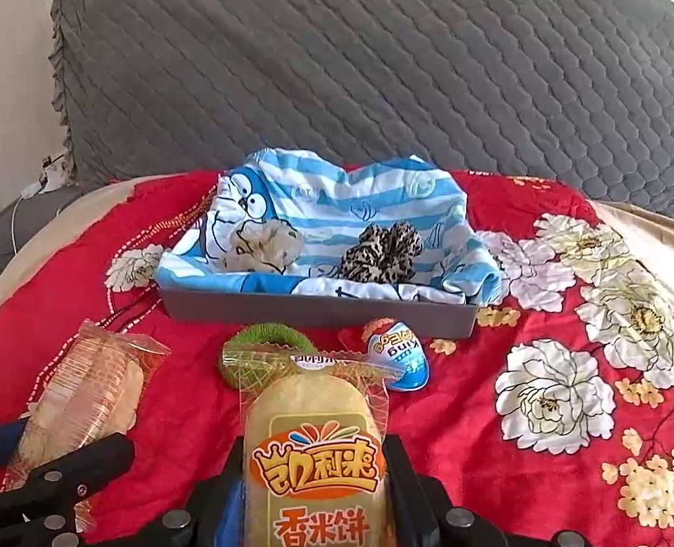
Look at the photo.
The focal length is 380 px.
[request] I'd like the distance from the camera to the surface at [380, 199].
[reply] Around 47.1 centimetres
[request] what is distance of the surface at [154, 497] to the camera
[reply] Around 20.7 centimetres
[request] distance from camera to the surface at [562, 490]?
[reply] Around 18.6 centimetres
[request] Which of these two is further from the camera: the surface at [362, 102], the surface at [515, 430]?
[reply] The surface at [362, 102]
[request] Estimate how far from the lens the surface at [509, 130] is.
[reply] Around 66.2 centimetres
[request] depth from camera for the surface at [408, 468]
[reply] Around 9.0 centimetres
[request] What is the true 3D distance from the surface at [380, 199] to the surface at [515, 430]?
[reply] Around 32.0 centimetres
